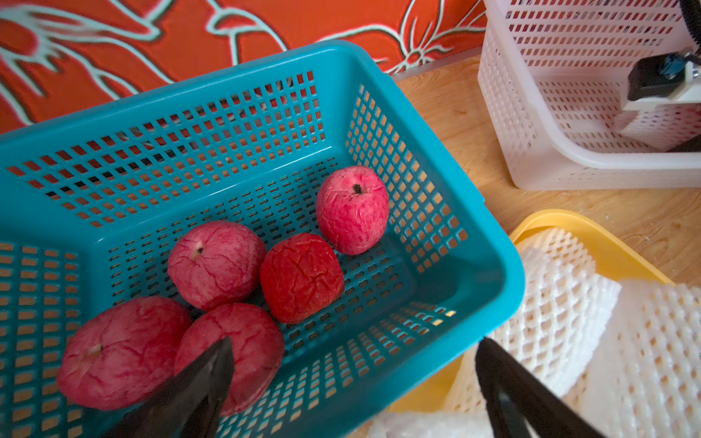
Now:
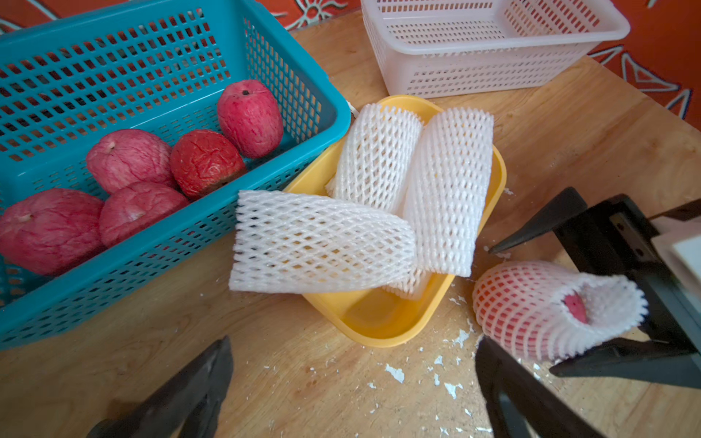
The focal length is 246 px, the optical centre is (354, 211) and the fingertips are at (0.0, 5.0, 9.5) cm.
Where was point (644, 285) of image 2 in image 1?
out of view
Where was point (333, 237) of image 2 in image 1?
out of view
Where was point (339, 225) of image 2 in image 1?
out of view
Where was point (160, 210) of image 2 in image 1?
[250, 367]
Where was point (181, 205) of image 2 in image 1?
[275, 356]
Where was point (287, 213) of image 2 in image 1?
out of view
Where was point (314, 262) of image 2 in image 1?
out of view
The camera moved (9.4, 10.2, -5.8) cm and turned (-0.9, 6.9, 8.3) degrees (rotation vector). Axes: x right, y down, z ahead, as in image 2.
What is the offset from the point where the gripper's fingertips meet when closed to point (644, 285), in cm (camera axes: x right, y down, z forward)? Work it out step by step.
Same point in image 1: out of view, so can't triangulate
Depth by eye ≈ 18.8 cm
Right of the camera ≈ 22.2 cm
Down from the camera ≈ 5.4 cm
Offset = (right, down, depth) − fingertips = (22.2, 5.4, 18.8) − (0.0, 5.0, 9.5) = (22.2, 0.4, 9.3) cm
Would the fingertips close on that exact spot? no
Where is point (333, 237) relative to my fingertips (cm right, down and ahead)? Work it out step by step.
Same point in image 1: out of view, so can't triangulate
Depth by eye ≈ 17.6 cm
Right of the camera ≈ -1.5 cm
Down from the camera ≈ 1.7 cm
Offset = (right, down, depth) − fingertips = (-1.5, 1.7, 17.6) − (0.0, 5.0, 9.5) = (-1.5, -3.3, 8.1) cm
Would the fingertips close on that exact spot? no
